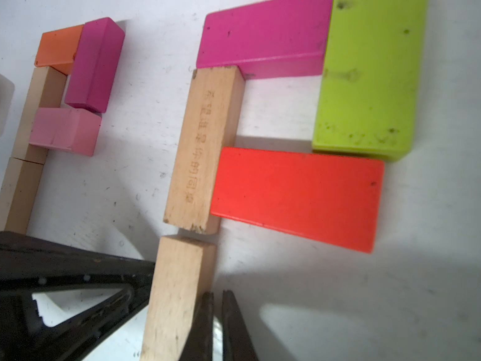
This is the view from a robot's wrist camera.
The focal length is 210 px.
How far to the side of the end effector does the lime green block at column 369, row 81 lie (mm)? 55 mm to the right.
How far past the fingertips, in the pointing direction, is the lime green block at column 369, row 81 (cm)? 2.2 cm.
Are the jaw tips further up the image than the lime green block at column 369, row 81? No.
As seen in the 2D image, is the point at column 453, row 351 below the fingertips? Yes.
